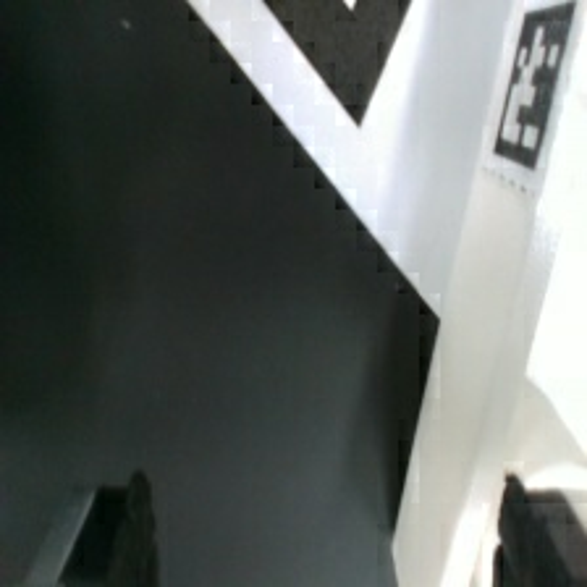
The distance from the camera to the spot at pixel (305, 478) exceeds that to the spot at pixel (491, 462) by 3.3cm.
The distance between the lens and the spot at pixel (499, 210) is 10.0cm.
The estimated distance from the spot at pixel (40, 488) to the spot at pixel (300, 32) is 11.2cm.
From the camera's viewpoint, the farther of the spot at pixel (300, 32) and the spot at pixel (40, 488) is the spot at pixel (40, 488).
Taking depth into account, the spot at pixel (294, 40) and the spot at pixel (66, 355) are 8.5cm apart.
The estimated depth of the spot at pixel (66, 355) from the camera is 12.4cm.
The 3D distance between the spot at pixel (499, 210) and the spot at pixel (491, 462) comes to 3.4cm.
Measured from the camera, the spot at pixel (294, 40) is 10.9cm away.
